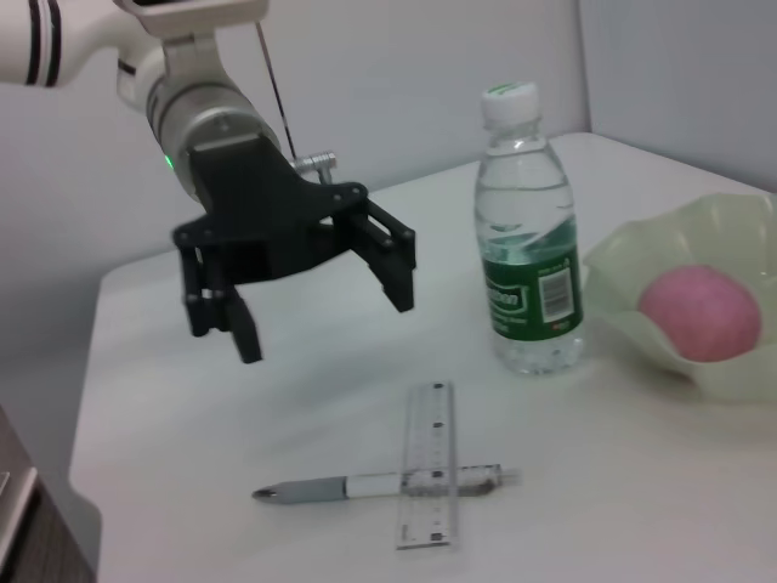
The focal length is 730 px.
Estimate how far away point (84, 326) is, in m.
0.829
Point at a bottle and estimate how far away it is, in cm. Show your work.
Pixel: (525, 207)
Edge pixels: (511, 84), (540, 373)
Apparent span = √((540 − 511)² + (373 − 84)²) = 290 px
Physical span ≈ 17.8 cm
Depth = focal length × physical span ÷ apparent span = 730 × 17.8 ÷ 290 = 44.8 cm
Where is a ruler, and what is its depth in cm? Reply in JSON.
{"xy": [427, 522], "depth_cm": 37.5}
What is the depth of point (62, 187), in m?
0.767
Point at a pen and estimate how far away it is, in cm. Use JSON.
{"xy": [478, 480], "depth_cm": 38.6}
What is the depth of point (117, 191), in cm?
78.4
